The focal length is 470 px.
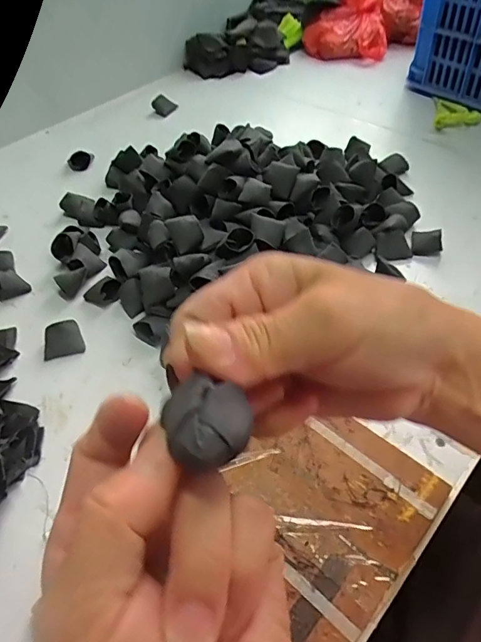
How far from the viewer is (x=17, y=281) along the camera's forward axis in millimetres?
560

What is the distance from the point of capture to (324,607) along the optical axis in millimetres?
318

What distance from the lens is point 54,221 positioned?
67.5cm

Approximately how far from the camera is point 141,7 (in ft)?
3.785

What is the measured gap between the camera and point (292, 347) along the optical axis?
154 millimetres

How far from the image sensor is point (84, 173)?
76.0cm

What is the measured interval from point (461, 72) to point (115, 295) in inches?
26.26

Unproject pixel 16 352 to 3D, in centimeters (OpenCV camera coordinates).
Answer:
(-23.8, 3.4, 49.5)

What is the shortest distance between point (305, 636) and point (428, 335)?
24.8 cm

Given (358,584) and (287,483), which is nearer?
(358,584)

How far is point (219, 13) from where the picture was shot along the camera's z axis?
42.64 inches

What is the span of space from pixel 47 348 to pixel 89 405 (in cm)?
8.8

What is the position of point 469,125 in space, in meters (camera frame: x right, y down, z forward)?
(0.379, -0.323, 0.771)

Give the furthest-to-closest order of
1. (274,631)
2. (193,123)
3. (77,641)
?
1. (193,123)
2. (274,631)
3. (77,641)

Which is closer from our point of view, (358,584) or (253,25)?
(358,584)

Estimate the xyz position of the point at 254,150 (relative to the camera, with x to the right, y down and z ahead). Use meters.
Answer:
(0.020, -0.241, 0.660)

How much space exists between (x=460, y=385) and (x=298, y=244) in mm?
364

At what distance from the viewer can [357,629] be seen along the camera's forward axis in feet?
1.015

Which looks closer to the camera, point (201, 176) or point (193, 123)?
point (201, 176)

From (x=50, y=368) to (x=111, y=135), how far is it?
53.4 centimetres

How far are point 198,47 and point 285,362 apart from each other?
3.254 feet

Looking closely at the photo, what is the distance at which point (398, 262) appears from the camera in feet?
1.868

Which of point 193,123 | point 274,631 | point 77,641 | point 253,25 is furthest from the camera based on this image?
point 253,25
